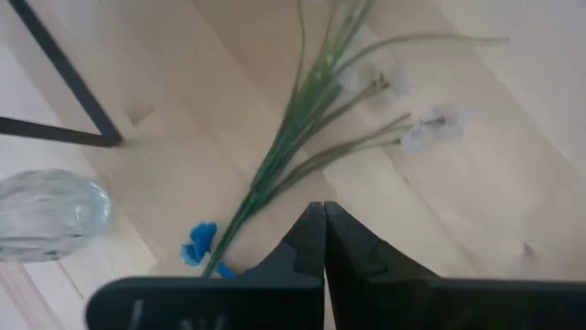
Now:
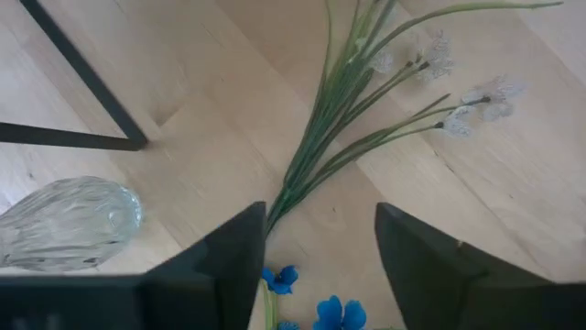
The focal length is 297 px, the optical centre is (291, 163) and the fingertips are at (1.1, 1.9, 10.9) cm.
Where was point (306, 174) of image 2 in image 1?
[273, 180]
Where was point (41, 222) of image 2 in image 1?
[4, 211]
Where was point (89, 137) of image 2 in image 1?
[62, 130]
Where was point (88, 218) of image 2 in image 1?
[53, 210]
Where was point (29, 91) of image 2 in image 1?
[4, 81]
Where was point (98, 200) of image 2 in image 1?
[65, 193]
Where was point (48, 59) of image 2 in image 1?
[27, 52]
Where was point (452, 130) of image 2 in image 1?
[408, 146]
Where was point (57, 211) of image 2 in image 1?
[21, 201]
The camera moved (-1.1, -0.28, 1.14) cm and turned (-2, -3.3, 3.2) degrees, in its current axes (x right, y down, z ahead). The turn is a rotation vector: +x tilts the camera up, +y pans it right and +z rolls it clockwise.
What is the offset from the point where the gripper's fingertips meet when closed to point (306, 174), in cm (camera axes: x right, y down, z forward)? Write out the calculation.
In image 1: (273, 180)
Lens distortion: small
Without the rotation = (273, 180) rotated by (2, 3.3, -3.2) degrees = (291, 170)
Shift in x = 291 − 306 = -15 px
Pixels from centre = 291 − 291 = 0 px
Depth = (focal length × move right − pixels from centre × move ahead) / shift = (297 × (-1.1) − 0 × 1.14) / (-15) = (-326.7 − 0) / (-15) = -326.7 / (-15) = 21.8 cm
Right of the camera = (x − centre x) × depth / focal length = (306 − 291) × 21.8 / 297 = 1.1 cm
Down from the camera = (y − centre y) × depth / focal length = (174 − 163) × 21.8 / 297 = 0.8 cm
Offset = (right, down, depth) − fingertips = (1.1, 0.8, 21.8) − (1.1, 1.9, 10.9) = (0.0, -1.1, 10.9) cm
Would closing now pinch that exact spot? no
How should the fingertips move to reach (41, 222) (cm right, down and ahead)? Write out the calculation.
In image 1: (4, 211)
Lens distortion: small
Without the rotation = (4, 211) rotated by (2, 3.3, -3.2) degrees = (39, 213)
Shift in y = 213 − 222 = -9 px, too small to triangulate
Depth by eye ≈ 17.5 cm
Right of the camera ≈ -15.0 cm
Down from the camera ≈ 3.5 cm
Offset = (right, down, depth) − fingertips = (-15.0, 3.5, 17.5) − (1.1, 1.9, 10.9) = (-16.1, 1.6, 6.6) cm
Would closing now pinch that exact spot? no
